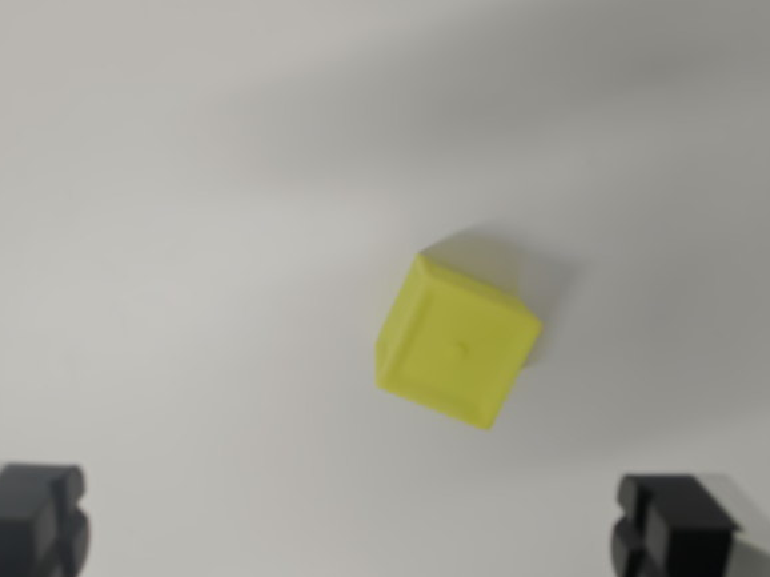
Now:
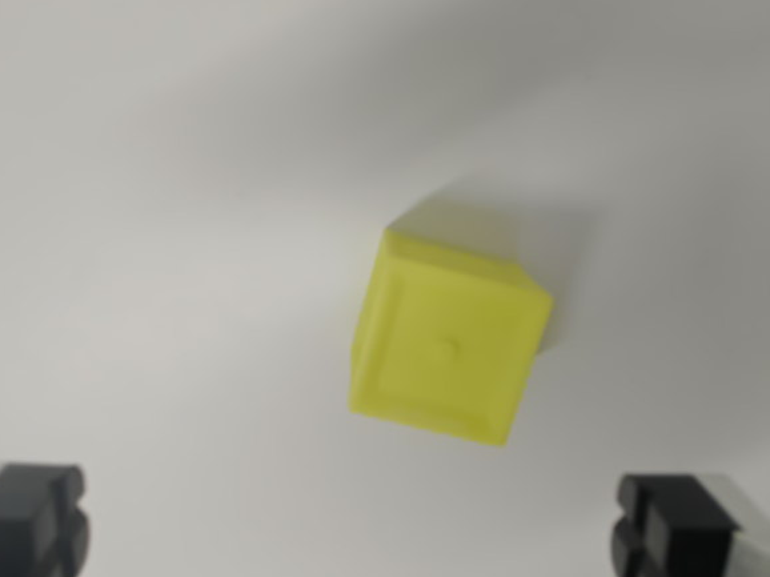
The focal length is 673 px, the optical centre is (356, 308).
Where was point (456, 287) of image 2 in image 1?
[471, 304]
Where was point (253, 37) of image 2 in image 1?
[338, 92]
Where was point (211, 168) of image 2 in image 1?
[289, 186]
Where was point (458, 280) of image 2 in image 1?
[474, 300]
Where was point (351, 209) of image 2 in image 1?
[393, 234]
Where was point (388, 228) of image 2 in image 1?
[421, 253]
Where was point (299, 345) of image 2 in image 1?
[335, 335]
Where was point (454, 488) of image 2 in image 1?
[441, 467]
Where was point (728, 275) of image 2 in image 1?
[677, 325]
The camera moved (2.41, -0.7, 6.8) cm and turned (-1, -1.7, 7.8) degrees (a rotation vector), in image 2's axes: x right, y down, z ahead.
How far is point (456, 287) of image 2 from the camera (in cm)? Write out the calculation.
Match in image 1: (471, 304)
Lens distortion: small
Corrected for the turn = (471, 304) rotated by (1, 1.7, -7.8) degrees = (489, 275)
Shift in x = 489 - 456 = 33 px
Pixels from centre = 489 - 356 = 133 px
Depth = (focal length * move right - pixels from centre * move ahead) / shift = (673 * 2.41 - 133 * 6.8) / 33 = (1621.93 - 904.4) / 33 = 717.53 / 33 = 21.7 cm
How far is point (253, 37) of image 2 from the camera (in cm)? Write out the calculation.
Match in image 1: (338, 92)
Lens distortion: small
Corrected for the turn = (338, 92) rotated by (1, 1.7, -7.8) degrees = (328, 82)
Shift in x = 328 - 253 = 75 px
Pixels from centre = 328 - 356 = -28 px
Depth = (focal length * move right - pixels from centre * move ahead) / shift = (673 * 2.41 - (-28) * 6.8) / 75 = (1621.93 - (-190.4)) / 75 = 1812.33 / 75 = 24.2 cm
